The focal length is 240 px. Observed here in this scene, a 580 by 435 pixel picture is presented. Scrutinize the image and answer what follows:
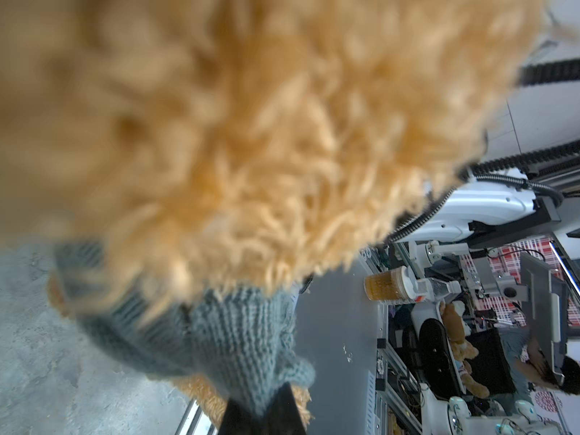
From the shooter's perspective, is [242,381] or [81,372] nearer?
[242,381]

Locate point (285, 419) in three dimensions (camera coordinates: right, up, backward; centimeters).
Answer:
(-0.1, -4.9, -6.0)

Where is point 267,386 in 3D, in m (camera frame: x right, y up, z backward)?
(-0.007, -0.045, -0.066)

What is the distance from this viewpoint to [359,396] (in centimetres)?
61.2

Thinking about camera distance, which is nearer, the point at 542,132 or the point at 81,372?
the point at 81,372

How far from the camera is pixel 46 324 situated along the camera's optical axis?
0.208 metres

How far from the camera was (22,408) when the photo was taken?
0.586 ft

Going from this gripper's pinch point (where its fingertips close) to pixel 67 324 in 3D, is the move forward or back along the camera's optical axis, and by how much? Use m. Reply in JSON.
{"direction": "forward", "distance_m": 0.130}

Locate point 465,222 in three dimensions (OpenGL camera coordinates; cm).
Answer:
(24.7, -0.9, -38.2)

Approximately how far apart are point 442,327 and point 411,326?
18.1cm

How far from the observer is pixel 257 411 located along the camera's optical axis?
63 mm

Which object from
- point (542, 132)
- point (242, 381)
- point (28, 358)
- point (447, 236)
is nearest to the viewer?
point (242, 381)

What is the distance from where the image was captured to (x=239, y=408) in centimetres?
6.3

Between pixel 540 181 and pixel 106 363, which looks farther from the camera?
pixel 540 181

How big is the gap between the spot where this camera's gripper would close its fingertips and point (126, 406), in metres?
0.266

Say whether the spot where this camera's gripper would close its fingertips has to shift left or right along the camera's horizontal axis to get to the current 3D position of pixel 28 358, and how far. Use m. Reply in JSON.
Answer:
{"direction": "left", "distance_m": 0.233}

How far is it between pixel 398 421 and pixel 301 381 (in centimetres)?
91.4

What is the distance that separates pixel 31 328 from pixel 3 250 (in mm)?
76

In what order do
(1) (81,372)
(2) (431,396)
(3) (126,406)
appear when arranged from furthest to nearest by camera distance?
(2) (431,396) → (3) (126,406) → (1) (81,372)

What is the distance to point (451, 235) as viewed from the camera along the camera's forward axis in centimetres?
41.1

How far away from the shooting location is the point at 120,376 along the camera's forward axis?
24.3 cm

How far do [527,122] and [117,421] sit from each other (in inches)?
33.34

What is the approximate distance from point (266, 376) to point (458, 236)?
432 mm

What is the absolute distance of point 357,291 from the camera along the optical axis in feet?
2.533

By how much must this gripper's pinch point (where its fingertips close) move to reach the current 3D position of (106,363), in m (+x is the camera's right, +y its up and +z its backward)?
(-0.191, -0.095, -0.146)

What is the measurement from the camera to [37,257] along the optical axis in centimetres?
21.7
